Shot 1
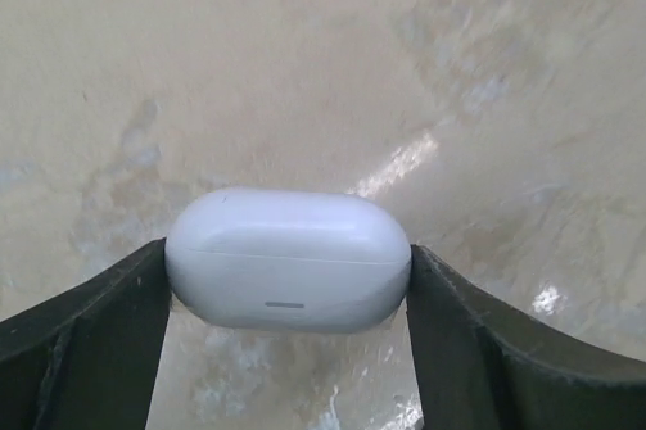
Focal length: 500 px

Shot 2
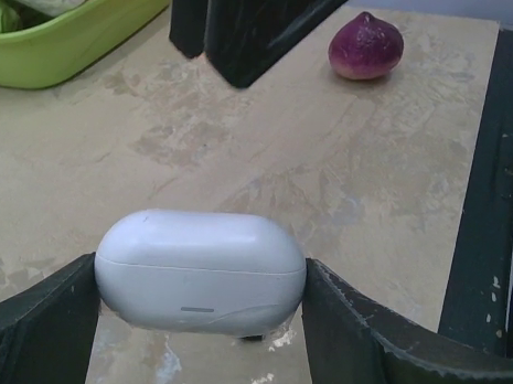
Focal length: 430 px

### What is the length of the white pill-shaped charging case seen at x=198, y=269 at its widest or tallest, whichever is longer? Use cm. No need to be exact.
7 cm.

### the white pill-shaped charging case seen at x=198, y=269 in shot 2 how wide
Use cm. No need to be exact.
4 cm.

